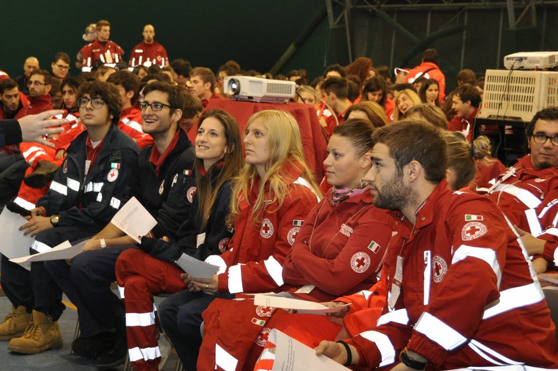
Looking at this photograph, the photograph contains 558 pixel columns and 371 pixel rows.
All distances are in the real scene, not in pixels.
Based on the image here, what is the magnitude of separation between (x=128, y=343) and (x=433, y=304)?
80.8 inches

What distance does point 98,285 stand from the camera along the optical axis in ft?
13.9

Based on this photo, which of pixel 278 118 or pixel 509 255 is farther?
pixel 278 118

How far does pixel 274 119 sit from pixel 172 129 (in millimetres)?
990

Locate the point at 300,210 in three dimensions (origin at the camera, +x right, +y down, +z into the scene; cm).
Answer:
(9, 11, 361)

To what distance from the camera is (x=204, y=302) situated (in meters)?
3.65

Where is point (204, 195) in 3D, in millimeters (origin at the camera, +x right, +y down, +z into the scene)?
(-366, 48, 4078)

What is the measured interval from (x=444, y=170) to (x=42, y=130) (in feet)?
4.41

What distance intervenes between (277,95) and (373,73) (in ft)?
17.6

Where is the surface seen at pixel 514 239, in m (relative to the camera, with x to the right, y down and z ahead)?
(0.73, 0.17, 2.63)

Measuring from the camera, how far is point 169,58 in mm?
17207

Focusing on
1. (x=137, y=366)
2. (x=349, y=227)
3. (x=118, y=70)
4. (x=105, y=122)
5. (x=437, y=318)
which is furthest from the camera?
(x=118, y=70)

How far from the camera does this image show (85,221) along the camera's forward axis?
465 cm

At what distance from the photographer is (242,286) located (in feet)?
11.4

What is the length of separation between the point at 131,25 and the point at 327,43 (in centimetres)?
432

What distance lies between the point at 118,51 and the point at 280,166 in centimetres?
1074

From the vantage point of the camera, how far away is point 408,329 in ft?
9.02

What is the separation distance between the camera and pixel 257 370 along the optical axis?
2.98 m

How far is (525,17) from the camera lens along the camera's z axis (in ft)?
49.8

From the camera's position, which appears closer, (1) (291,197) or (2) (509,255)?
(2) (509,255)

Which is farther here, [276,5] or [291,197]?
[276,5]

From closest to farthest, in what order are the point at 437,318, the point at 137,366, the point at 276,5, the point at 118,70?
the point at 437,318 → the point at 137,366 → the point at 118,70 → the point at 276,5

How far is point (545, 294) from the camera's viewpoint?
9.05 ft
